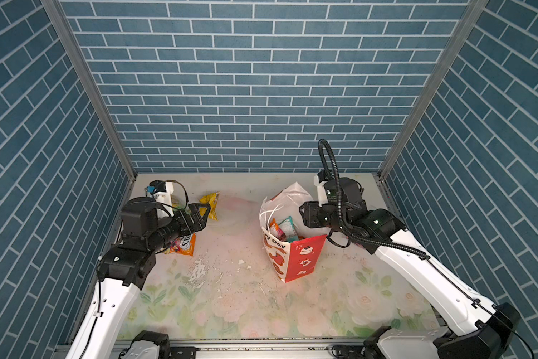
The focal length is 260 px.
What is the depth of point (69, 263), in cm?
83.9
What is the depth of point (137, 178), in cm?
125.0
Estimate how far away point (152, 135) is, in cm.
112.8
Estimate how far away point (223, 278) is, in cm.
92.0
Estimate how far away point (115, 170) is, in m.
1.153
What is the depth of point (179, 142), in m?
1.151
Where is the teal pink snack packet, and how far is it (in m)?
(286, 229), 0.968 m
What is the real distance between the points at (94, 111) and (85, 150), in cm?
17.8
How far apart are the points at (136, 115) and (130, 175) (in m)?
0.326
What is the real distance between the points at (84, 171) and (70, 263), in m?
0.308
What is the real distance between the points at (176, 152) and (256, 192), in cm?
40.6
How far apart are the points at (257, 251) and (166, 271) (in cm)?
33.7
